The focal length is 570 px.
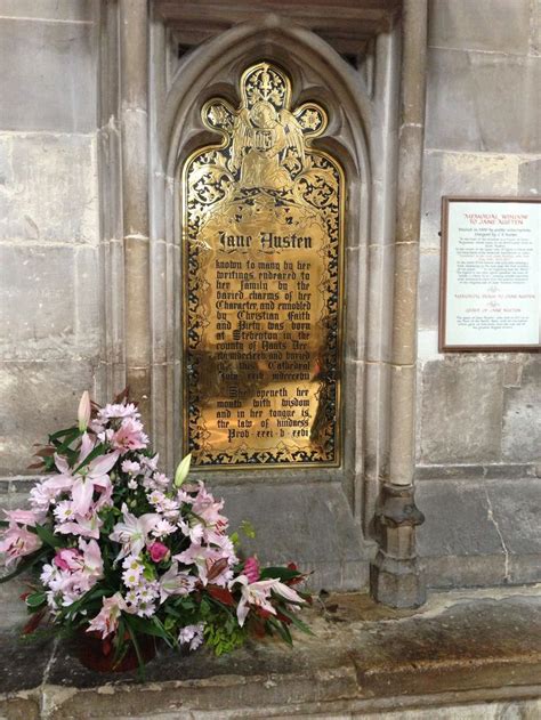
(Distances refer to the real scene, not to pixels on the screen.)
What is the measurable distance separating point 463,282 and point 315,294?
2.57 feet

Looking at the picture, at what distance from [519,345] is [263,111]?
6.03 ft

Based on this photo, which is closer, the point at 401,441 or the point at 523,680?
the point at 523,680

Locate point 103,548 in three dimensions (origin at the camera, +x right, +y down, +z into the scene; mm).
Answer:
(-592, 666, 2012)

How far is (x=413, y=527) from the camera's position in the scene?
8.93ft

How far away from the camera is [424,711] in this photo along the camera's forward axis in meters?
2.22

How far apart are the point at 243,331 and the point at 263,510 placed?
923mm

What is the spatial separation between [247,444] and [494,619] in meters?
1.43

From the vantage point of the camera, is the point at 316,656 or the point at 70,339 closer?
the point at 316,656

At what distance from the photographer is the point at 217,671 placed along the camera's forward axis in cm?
216

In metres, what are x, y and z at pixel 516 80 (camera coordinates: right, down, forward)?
(1.29, -1.47, 2.98)

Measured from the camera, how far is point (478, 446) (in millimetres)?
3096

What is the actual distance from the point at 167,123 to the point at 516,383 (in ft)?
7.40

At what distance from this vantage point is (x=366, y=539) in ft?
9.45

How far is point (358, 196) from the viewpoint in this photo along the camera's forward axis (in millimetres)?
2957

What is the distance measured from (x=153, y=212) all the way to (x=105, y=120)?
50 cm

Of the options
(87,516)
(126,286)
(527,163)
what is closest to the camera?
(87,516)

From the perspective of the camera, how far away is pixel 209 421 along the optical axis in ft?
9.80

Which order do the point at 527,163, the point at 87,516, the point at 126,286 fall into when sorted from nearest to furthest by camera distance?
the point at 87,516
the point at 126,286
the point at 527,163

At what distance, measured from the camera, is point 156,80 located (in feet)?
8.67

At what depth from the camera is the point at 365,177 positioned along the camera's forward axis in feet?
9.54

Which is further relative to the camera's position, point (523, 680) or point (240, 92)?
point (240, 92)

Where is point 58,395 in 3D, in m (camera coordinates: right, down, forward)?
(-1.06, 0.18, 2.84)
